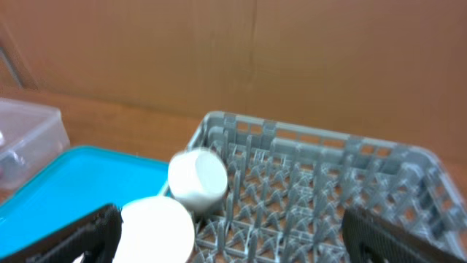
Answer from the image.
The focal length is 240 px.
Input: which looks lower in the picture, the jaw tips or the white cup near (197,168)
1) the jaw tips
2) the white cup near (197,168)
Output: 1
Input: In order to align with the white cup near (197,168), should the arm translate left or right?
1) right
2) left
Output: 2
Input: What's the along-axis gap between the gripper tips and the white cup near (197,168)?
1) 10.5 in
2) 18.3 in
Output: 1
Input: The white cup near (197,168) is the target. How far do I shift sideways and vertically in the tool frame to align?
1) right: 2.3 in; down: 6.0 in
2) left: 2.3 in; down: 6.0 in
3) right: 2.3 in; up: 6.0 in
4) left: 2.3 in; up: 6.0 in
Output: 2
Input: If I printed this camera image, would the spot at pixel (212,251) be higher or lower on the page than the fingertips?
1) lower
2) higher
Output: 1
